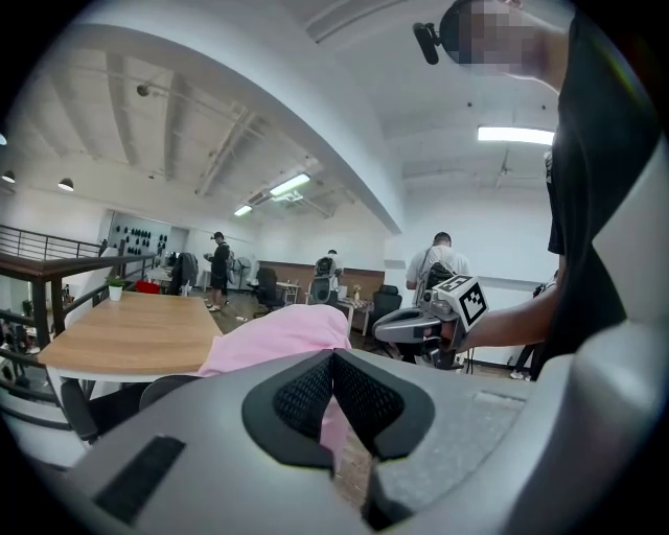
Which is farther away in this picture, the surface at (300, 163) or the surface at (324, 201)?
the surface at (324, 201)
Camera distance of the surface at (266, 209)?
approx. 5.1 m
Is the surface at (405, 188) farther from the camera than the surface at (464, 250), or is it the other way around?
the surface at (405, 188)
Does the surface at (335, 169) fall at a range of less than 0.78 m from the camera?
no
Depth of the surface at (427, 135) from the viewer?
approx. 1.7 m
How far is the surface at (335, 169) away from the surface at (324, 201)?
approx. 2.8 m
